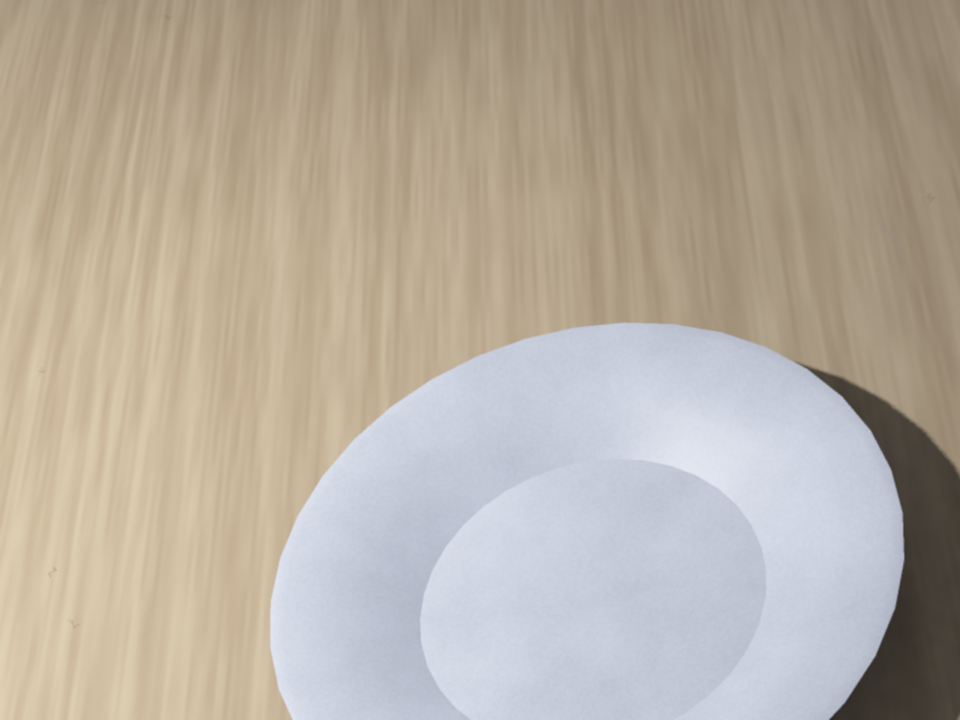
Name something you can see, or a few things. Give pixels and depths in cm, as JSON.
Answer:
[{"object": "plate", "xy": [595, 541], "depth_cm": 49.4}]

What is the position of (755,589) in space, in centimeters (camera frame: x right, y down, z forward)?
(6.2, 5.2, 47.3)

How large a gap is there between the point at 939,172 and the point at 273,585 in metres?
0.206

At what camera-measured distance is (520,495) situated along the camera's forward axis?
51.0 cm

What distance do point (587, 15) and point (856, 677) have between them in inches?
10.73

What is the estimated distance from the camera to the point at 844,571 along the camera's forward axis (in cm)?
45.8

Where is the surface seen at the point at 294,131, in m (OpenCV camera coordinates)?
(-0.057, -0.070, 0.638)

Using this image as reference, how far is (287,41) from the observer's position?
2.203 ft

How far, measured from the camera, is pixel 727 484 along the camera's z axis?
494 mm

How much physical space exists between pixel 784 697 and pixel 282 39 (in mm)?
318

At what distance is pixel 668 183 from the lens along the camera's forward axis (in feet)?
1.899

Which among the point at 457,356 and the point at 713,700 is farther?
the point at 457,356

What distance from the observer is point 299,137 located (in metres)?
0.636

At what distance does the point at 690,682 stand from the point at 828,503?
52 millimetres

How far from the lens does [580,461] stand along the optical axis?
1.680 feet

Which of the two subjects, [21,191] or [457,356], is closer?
[457,356]

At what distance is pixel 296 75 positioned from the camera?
2.158ft

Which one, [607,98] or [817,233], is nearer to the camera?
[817,233]
